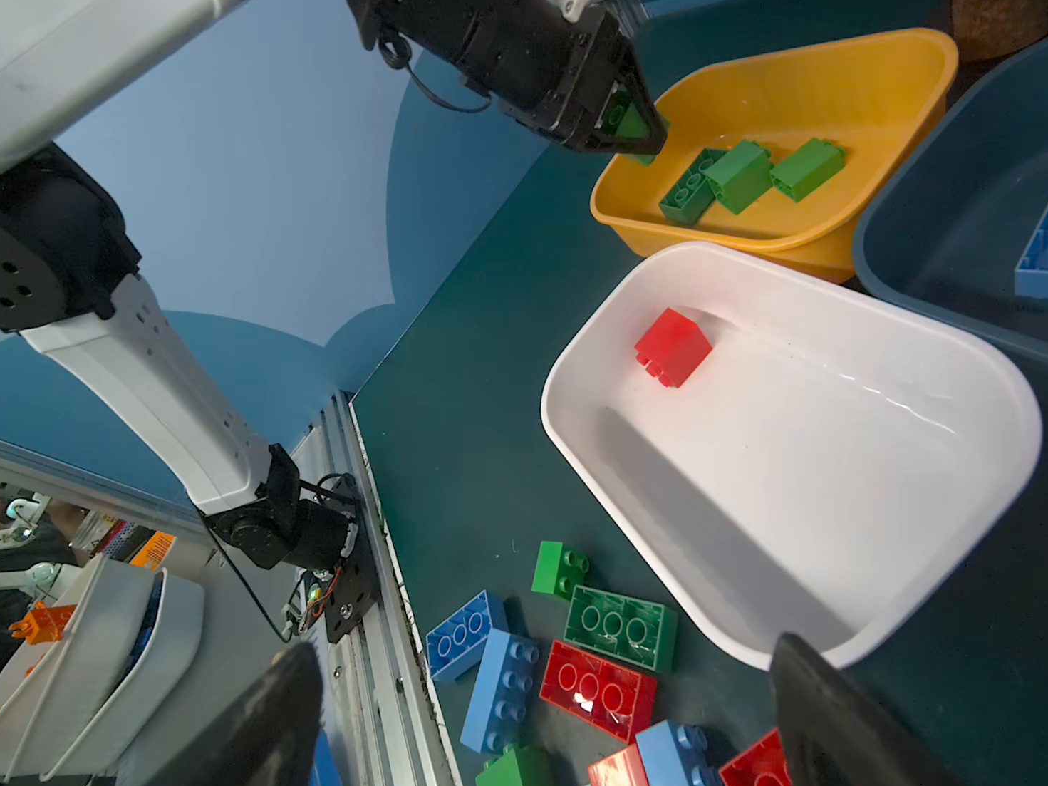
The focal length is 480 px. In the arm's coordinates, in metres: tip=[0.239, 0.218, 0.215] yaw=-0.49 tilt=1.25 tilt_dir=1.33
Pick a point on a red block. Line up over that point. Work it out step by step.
Red block: at (671, 348)
Spot straight below the gripper: (795, 752)
Error right in the image ≈ -0.002 m
Error up in the image ≈ 0.220 m
Image right, in the arm's axes = (cos(yaw), sin(yaw)) = (cos(-0.49), sin(-0.49)) = (0.882, -0.471)
Image up, in the arm's axes = (-sin(yaw), cos(yaw)) = (0.471, 0.882)
Move = error right × image right + error up × image up = -0.002 × (0.882, -0.471) + 0.220 × (0.471, 0.882) = (0.102, 0.195) m
New position = tip + move = (0.239, 0.218) + (0.102, 0.195) = (0.341, 0.413) m
Length of the move = √(0.102² + 0.195²) = 0.220 m
Lined up already (within 0.02 m)? 0.220 ≥ 0.02, so no
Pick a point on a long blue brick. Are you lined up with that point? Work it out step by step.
Long blue brick: at (496, 714)
Spot straight below the gripper: (795, 752)
Error right in the image ≈ -0.162 m
Error up in the image ≈ 0.026 m
Image right, in the arm's axes = (cos(yaw), sin(yaw)) = (cos(-0.49), sin(-0.49)) = (0.882, -0.471)
Image up, in the arm's axes = (-sin(yaw), cos(yaw)) = (0.471, 0.882)
Move = error right × image right + error up × image up = -0.162 × (0.882, -0.471) + 0.026 × (0.471, 0.882) = (-0.131, 0.099) m
New position = tip + move = (0.239, 0.218) + (-0.131, 0.099) = (0.108, 0.317) m
Length of the move = √((-0.131)² + 0.099²) = 0.164 m
Lined up (within 0.02 m)? 0.164 ≥ 0.02, so no
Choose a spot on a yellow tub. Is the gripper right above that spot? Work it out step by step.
Yellow tub: at (856, 93)
Spot straight below the gripper: (795, 752)
Error right in the image ≈ 0.172 m
Error up in the image ≈ 0.351 m
Image right, in the arm's axes = (cos(yaw), sin(yaw)) = (cos(-0.49), sin(-0.49)) = (0.882, -0.471)
Image up, in the arm's axes = (-sin(yaw), cos(yaw)) = (0.471, 0.882)
Move = error right × image right + error up × image up = 0.172 × (0.882, -0.471) + 0.351 × (0.471, 0.882) = (0.317, 0.229) m
New position = tip + move = (0.239, 0.218) + (0.317, 0.229) = (0.556, 0.447) m
Length of the move = √(0.317² + 0.229²) = 0.391 m
Lined up (within 0.02 m)? 0.391 ≥ 0.02, so no
